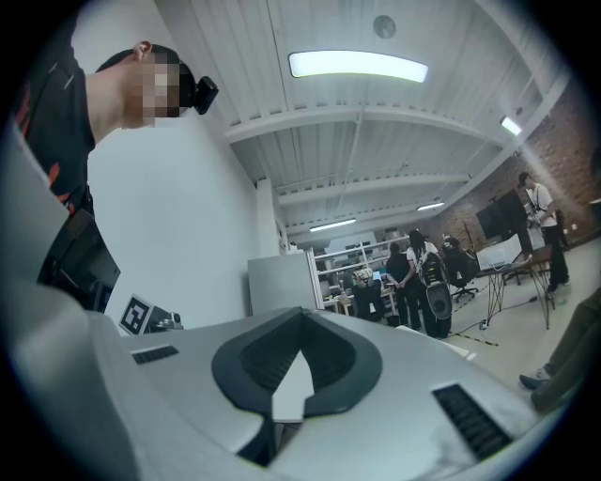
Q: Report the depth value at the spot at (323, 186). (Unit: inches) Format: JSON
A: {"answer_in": 104.4}
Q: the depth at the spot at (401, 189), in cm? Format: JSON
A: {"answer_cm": 301.3}
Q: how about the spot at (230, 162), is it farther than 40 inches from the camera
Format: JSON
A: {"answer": true}
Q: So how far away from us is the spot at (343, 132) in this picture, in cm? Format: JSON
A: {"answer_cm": 158.9}
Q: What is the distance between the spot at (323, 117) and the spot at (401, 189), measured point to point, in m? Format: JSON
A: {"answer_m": 2.937}
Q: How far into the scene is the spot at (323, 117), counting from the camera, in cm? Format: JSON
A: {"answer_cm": 119.4}
